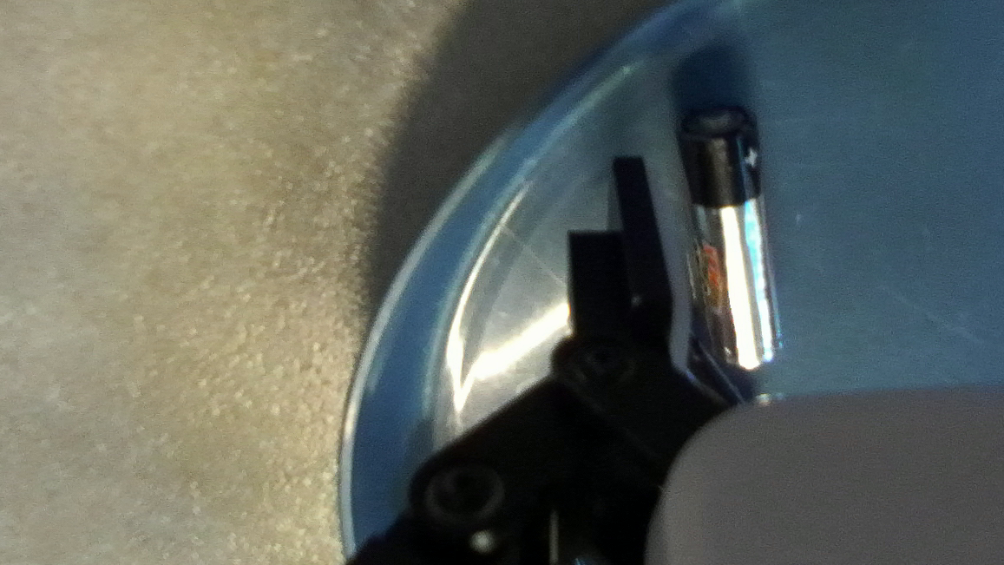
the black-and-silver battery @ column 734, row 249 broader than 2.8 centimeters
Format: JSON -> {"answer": false}
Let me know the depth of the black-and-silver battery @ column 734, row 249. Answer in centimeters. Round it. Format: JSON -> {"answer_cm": 17}
